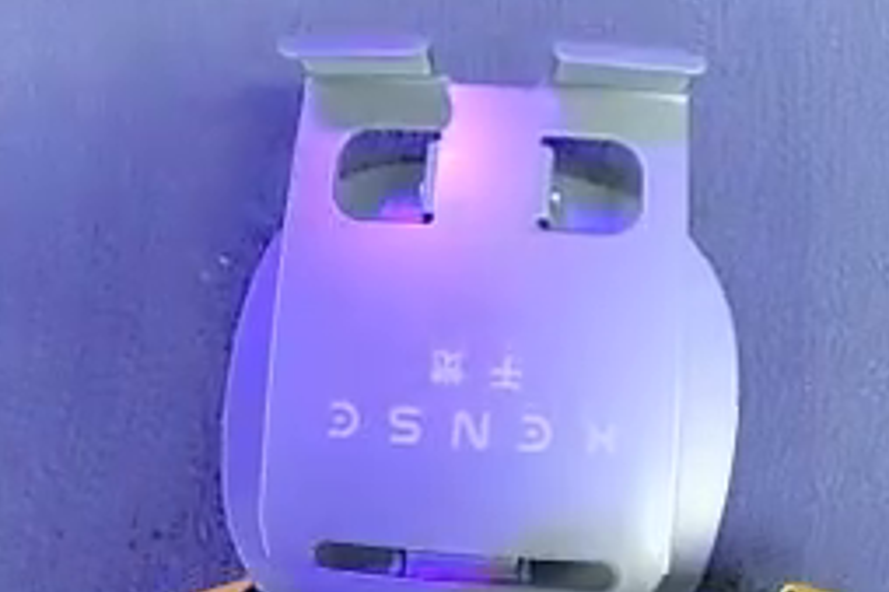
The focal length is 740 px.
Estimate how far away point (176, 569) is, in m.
0.11
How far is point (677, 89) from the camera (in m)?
0.10
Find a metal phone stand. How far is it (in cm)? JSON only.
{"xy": [484, 387], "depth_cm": 9.9}
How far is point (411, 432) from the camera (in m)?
0.10
